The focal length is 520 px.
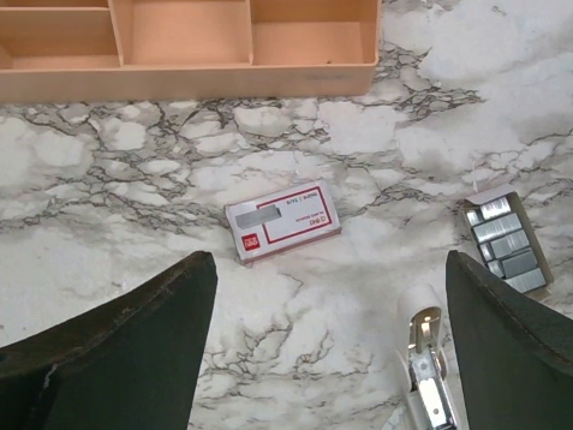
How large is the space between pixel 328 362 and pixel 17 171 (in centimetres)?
23.7

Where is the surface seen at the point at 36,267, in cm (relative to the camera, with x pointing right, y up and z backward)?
(-15.3, -3.2, -34.6)

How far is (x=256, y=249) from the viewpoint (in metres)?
0.333

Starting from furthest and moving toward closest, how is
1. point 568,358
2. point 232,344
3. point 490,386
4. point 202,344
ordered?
point 232,344 > point 202,344 > point 490,386 > point 568,358

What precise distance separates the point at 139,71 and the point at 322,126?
0.408 feet

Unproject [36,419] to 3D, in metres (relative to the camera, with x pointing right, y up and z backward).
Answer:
(-0.030, -0.025, -0.069)

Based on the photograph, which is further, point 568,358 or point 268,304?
point 268,304

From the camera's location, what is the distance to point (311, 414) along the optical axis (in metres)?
0.323

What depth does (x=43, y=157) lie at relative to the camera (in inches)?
14.31

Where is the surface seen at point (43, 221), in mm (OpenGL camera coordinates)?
(-153, -4, -353)

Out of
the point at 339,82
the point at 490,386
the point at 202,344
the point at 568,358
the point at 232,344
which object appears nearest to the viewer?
the point at 568,358

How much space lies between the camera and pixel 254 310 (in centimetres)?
33.9

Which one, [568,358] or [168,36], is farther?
[168,36]

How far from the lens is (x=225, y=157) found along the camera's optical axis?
0.364 m

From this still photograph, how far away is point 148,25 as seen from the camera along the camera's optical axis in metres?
0.359

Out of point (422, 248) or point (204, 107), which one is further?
point (204, 107)

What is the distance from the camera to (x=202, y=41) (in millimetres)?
357

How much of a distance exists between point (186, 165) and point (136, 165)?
3.3 cm

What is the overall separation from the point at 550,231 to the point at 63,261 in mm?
327

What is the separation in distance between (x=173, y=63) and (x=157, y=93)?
23 mm

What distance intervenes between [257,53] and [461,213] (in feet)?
0.611

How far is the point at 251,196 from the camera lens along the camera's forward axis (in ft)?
1.170

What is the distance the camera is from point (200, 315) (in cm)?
13.6
